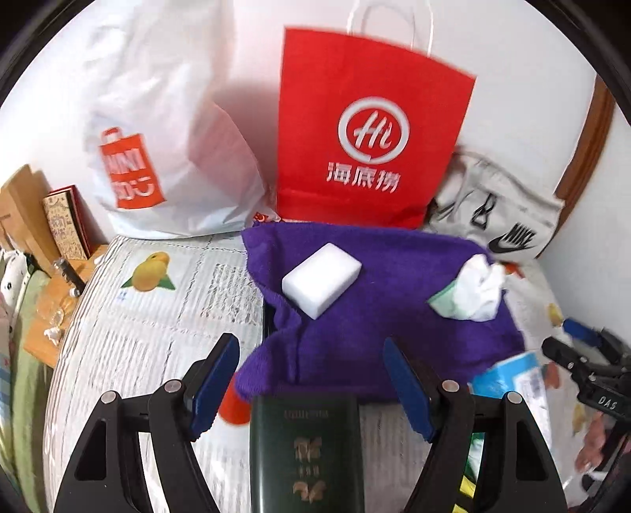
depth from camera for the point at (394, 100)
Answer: 20.9 centimetres
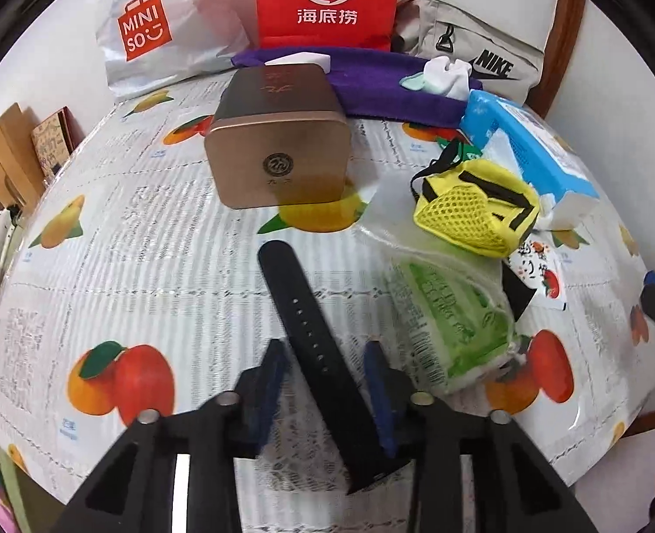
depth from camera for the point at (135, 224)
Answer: 15.8 centimetres
